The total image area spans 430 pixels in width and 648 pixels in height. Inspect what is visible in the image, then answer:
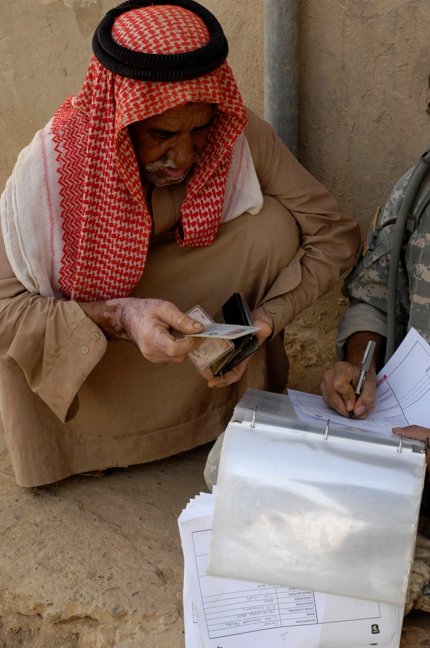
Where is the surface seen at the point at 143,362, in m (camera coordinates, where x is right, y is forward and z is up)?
(-0.26, 2.24, -0.14)

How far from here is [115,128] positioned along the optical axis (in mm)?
1822

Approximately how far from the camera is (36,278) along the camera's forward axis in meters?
1.96

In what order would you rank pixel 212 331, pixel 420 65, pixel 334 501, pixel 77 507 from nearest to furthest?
pixel 334 501 → pixel 212 331 → pixel 77 507 → pixel 420 65

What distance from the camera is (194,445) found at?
2.41 m

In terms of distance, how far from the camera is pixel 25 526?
2.04 meters

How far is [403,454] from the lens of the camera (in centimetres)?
128

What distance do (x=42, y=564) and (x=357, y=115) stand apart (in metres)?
2.19

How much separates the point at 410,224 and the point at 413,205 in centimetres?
6

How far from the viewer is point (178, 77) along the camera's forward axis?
1.75m

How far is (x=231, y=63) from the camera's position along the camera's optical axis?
2943 millimetres

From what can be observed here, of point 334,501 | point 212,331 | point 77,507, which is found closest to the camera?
point 334,501

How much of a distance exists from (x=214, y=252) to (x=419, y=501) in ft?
4.07

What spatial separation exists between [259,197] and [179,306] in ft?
1.59

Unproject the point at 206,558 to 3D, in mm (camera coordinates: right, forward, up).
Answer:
(-19, 1393, -531)

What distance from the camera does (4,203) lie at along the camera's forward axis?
1.94 metres

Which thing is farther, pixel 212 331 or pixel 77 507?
pixel 77 507

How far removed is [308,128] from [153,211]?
114 cm

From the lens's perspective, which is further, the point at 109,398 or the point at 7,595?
the point at 109,398

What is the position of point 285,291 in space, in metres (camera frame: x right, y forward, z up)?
(0.25, 2.21, 0.12)

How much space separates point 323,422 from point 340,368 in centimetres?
32

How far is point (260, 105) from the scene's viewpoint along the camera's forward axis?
2.95 m

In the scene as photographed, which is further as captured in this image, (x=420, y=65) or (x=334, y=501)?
(x=420, y=65)
